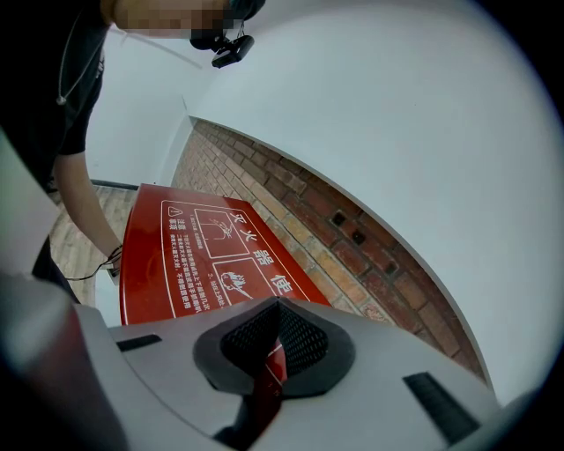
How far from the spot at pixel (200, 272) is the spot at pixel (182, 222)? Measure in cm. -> 6.5
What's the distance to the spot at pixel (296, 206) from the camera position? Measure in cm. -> 45.5
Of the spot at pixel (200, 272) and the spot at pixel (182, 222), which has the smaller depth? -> spot at pixel (200, 272)
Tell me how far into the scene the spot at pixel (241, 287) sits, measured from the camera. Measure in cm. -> 10.9
